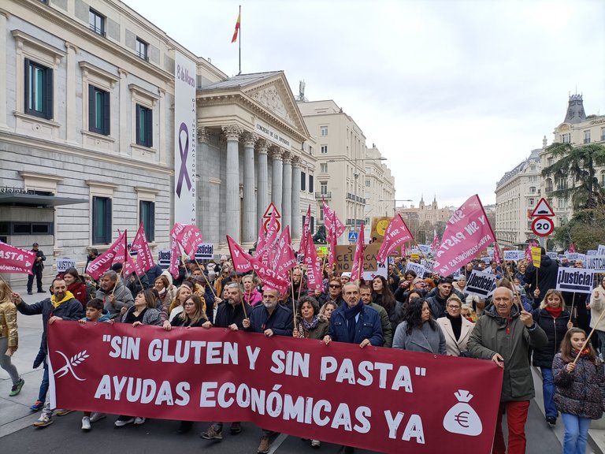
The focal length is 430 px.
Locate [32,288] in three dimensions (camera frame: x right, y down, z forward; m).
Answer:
(-10.29, 2.36, 16.50)

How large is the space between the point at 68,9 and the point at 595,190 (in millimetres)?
41639

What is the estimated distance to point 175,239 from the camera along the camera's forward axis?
11.7 m

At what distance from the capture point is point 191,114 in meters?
29.3

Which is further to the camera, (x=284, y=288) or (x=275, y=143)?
(x=275, y=143)

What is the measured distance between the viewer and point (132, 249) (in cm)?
1183

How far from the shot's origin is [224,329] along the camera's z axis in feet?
17.5

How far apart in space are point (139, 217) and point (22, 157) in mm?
8194

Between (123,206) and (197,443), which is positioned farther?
(123,206)

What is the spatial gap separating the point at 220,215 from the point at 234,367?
96.8ft

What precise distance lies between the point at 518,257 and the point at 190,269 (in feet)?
41.5

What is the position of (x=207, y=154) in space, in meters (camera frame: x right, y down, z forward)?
(-7.15, -5.49, 32.59)

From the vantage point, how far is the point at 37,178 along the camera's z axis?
1847 cm

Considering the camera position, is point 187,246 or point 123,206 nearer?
point 187,246

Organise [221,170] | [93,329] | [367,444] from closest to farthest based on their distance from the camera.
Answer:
1. [367,444]
2. [93,329]
3. [221,170]

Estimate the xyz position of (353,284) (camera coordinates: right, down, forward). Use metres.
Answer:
(0.61, 0.69, 5.16)

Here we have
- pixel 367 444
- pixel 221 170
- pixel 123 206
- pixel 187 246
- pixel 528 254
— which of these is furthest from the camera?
pixel 221 170

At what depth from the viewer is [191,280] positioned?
9.52 m

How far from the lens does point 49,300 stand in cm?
603

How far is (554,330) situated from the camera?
6129 millimetres

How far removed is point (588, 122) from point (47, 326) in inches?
3407

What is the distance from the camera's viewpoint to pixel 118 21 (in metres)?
23.5

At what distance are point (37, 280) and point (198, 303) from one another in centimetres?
1317
